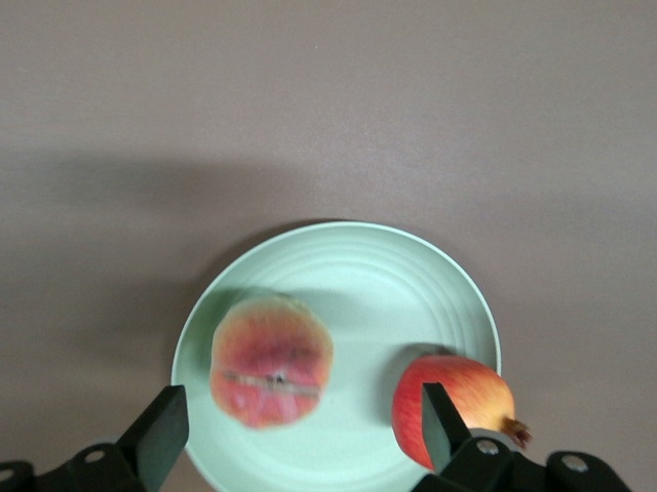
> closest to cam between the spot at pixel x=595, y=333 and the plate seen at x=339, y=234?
That would be the plate seen at x=339, y=234.
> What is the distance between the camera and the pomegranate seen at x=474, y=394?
9.7in, roughly.
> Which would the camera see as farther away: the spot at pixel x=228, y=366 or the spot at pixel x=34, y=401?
The farther one is the spot at pixel x=34, y=401.
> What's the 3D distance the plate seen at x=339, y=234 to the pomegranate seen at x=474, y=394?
Best guess: 5.2in.
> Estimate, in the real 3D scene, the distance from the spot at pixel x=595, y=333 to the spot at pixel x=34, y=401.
They're about 16.4in apart.
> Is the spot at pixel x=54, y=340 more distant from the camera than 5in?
yep
